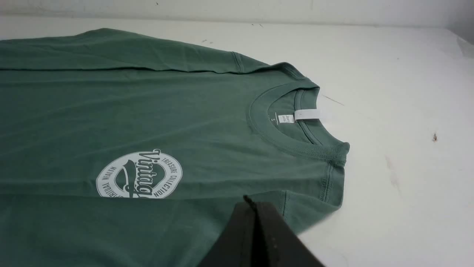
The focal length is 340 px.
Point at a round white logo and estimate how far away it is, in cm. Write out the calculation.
Location: (139, 174)
Edges: (99, 173), (182, 173)
Apparent size = 182 - 99 = 83 px
Actual size ≈ 7.9 cm
Distance from the camera = focal length × actual size / apparent size = 340 × 7.9 / 83 = 32.4 cm
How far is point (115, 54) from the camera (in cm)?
53.5
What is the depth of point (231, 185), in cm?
32.6
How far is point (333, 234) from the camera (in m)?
0.287
